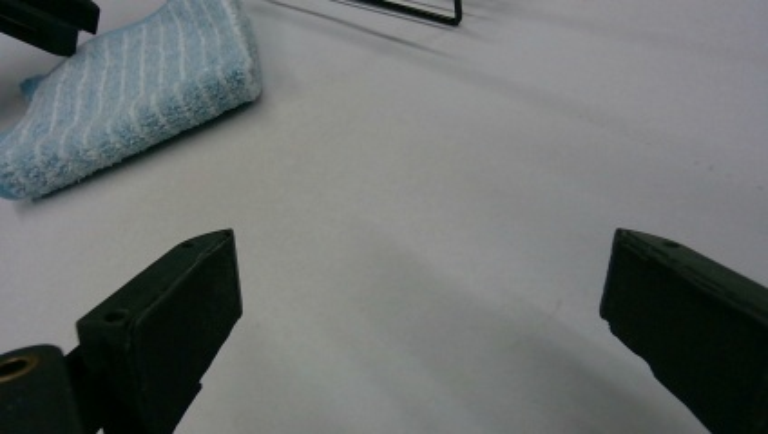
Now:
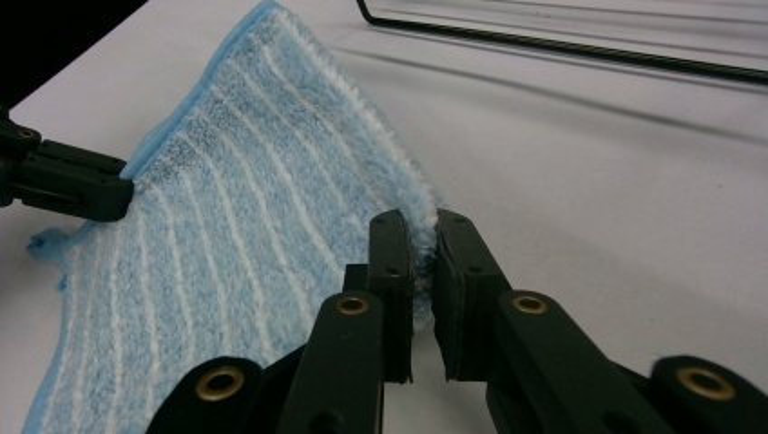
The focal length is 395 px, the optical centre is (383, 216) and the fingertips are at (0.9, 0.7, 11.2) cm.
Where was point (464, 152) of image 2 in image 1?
[288, 51]
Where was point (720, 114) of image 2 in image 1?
[420, 37]
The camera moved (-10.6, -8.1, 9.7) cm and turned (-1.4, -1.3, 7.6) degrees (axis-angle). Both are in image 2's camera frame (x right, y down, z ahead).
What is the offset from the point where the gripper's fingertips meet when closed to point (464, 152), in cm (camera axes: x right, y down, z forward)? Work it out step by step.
Match in image 1: (288, 51)
Lens distortion: small
Without the rotation = (288, 51) rotated by (1.4, 1.3, -7.6) degrees = (275, 54)
Disparity in x = 275 − 464 = -189 px
Pixels from centre = 275 − 383 = -108 px
Depth = (focal length × move right − pixels from centre × move ahead) ÷ disparity = (395 × (-10.6) − (-108) × 9.7) ÷ (-189) = (-4187 − (-1047.6)) ÷ (-189) = -3139.4 ÷ (-189) = 16.6 cm
Right of the camera = (x − centre x) × depth ÷ focal length = (464 − 383) × 16.6 ÷ 395 = 3.4 cm
Down from the camera = (y − centre y) × depth ÷ focal length = (152 − 216) × 16.6 ÷ 395 = -2.7 cm
Offset = (right, down, depth) − fingertips = (3.4, -2.7, 16.6) − (0.9, 0.7, 11.2) = (2.5, -3.4, 5.4) cm
Between the fingers? no
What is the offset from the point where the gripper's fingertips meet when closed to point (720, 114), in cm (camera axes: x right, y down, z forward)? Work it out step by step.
Match in image 1: (420, 37)
Lens distortion: small
Without the rotation = (420, 37) rotated by (1.4, 1.3, -7.6) degrees = (405, 21)
Disparity in x = 405 − 720 = -315 px
Pixels from centre = 405 − 383 = 22 px
Depth = (focal length × move right − pixels from centre × move ahead) ÷ disparity = (395 × (-10.6) − 22 × 9.7) ÷ (-315) = (-4187 − 213.4) ÷ (-315) = -4400.4 ÷ (-315) = 14.0 cm
Right of the camera ≈ 12.1 cm
Down from the camera ≈ -3.7 cm
Offset = (right, down, depth) − fingertips = (12.1, -3.7, 14.0) − (0.9, 0.7, 11.2) = (11.2, -4.4, 2.8) cm
Between the fingers? no
